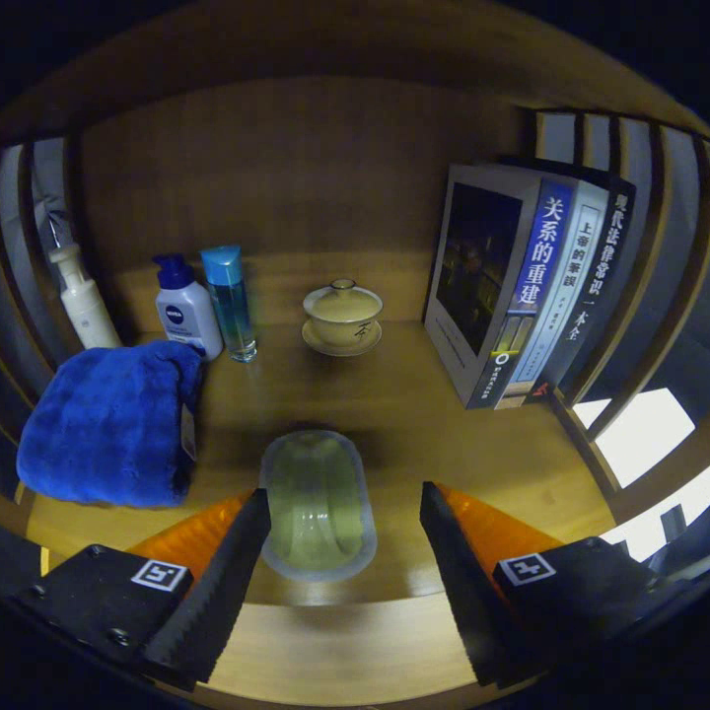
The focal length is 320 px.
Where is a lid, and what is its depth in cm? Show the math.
Pixel: (338, 304)
Endpoints: (304, 300), (381, 300)
Size in the image = 381 − 304 = 77 px
True size ≈ 7.9 cm
Distance = focal length × true size ÷ size in the image = 320 × 7.9 ÷ 77 = 32.8 cm
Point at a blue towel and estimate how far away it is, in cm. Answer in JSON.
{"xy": [102, 455], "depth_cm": 16.5}
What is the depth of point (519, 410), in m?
0.263
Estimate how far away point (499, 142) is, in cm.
23.8
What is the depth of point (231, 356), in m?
0.341
